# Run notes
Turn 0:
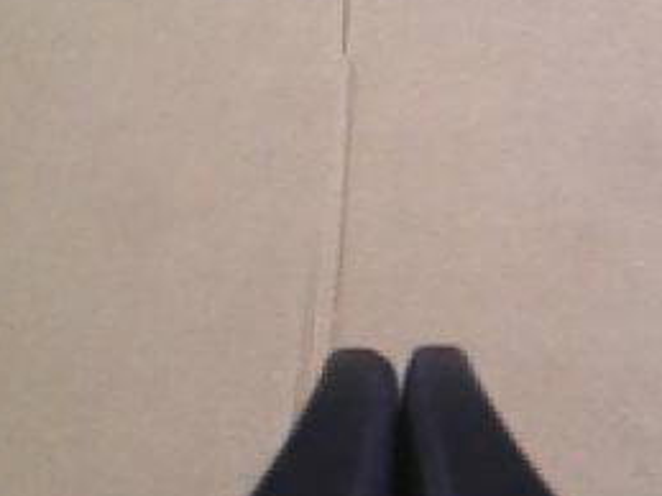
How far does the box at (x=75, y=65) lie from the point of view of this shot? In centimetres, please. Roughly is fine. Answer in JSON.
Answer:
{"estimate_cm": 34}
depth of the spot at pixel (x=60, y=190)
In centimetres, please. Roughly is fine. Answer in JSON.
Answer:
{"estimate_cm": 32}
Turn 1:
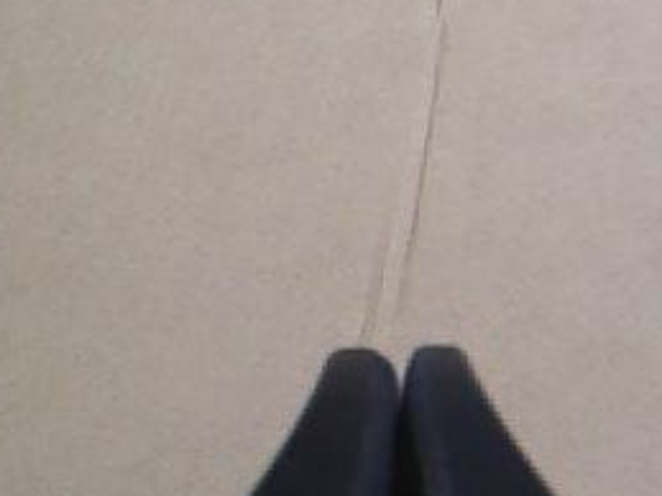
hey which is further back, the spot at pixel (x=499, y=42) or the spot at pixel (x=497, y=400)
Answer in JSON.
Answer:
{"estimate": "spot at pixel (x=499, y=42)"}
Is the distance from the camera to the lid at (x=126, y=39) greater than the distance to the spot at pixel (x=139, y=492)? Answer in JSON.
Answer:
{"estimate": true}
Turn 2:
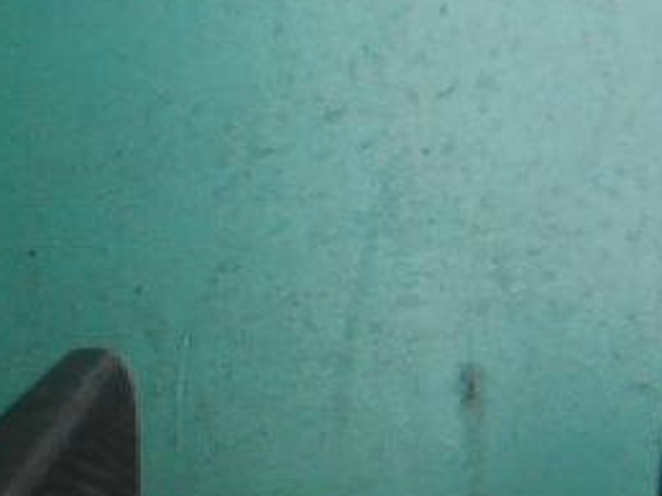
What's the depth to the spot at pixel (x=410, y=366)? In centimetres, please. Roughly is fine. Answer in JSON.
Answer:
{"estimate_cm": 31}
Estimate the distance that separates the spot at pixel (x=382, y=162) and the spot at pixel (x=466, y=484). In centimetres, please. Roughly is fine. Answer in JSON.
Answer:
{"estimate_cm": 8}
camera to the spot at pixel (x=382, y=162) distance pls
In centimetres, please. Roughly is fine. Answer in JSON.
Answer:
{"estimate_cm": 32}
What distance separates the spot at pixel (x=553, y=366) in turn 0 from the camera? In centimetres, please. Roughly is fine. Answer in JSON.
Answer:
{"estimate_cm": 29}
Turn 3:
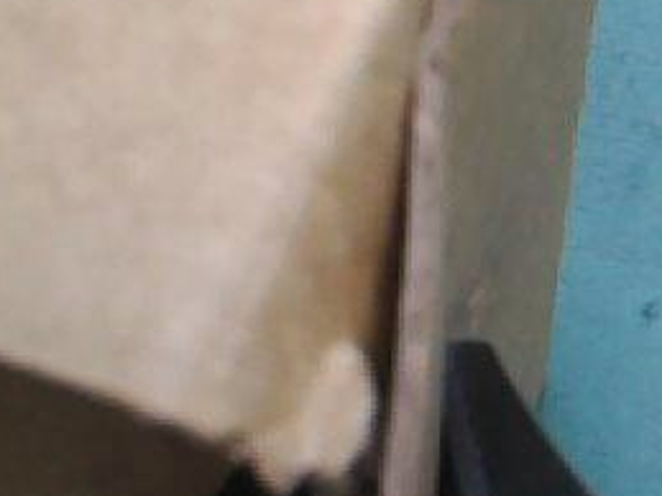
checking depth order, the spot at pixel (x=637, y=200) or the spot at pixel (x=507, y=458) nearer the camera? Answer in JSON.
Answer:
{"estimate": "spot at pixel (x=507, y=458)"}
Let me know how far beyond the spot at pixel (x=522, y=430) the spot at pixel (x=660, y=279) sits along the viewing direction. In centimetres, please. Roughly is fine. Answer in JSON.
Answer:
{"estimate_cm": 16}
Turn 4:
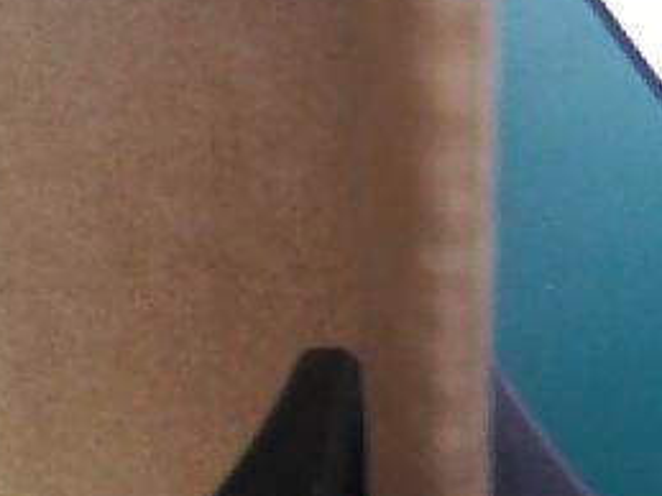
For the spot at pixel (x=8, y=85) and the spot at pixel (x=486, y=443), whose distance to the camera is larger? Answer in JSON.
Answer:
{"estimate": "spot at pixel (x=8, y=85)"}
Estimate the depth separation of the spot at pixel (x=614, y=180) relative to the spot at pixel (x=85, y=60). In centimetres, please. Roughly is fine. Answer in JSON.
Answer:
{"estimate_cm": 8}
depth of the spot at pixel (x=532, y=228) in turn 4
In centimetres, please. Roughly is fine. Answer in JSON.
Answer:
{"estimate_cm": 23}
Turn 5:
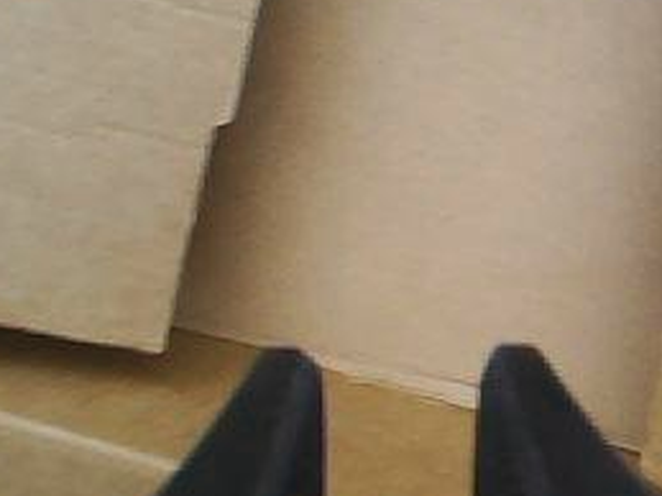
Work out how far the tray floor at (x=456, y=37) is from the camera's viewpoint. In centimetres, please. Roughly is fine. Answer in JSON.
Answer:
{"estimate_cm": 37}
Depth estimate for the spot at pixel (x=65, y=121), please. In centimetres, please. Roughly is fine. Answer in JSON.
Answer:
{"estimate_cm": 30}
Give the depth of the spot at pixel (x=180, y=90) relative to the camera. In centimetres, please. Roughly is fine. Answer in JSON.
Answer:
{"estimate_cm": 31}
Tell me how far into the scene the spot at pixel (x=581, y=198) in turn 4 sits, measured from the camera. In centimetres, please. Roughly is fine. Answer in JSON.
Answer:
{"estimate_cm": 23}
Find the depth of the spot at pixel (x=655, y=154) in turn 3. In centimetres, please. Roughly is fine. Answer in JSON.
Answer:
{"estimate_cm": 27}
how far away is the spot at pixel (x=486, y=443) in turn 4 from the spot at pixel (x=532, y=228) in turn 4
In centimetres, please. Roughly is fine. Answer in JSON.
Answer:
{"estimate_cm": 13}
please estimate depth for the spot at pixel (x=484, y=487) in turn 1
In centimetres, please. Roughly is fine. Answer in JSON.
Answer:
{"estimate_cm": 9}
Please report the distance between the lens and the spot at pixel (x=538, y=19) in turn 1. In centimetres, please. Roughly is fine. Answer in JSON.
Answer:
{"estimate_cm": 33}
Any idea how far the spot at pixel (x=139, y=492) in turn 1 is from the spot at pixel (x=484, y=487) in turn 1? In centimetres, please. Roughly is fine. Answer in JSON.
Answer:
{"estimate_cm": 19}
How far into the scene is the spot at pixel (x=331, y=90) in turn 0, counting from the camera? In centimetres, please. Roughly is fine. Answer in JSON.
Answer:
{"estimate_cm": 33}
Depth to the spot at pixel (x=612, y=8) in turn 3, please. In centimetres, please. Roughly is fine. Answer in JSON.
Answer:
{"estimate_cm": 29}
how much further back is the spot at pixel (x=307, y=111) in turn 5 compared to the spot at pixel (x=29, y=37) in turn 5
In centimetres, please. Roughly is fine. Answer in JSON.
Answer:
{"estimate_cm": 8}
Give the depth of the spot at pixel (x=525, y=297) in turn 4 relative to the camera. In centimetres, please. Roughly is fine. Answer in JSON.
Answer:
{"estimate_cm": 23}
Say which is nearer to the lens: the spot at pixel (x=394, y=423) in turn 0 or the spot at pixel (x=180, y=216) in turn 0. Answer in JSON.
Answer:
{"estimate": "spot at pixel (x=394, y=423) in turn 0"}
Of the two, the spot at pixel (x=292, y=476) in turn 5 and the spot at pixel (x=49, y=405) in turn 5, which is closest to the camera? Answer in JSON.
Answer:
{"estimate": "spot at pixel (x=292, y=476) in turn 5"}
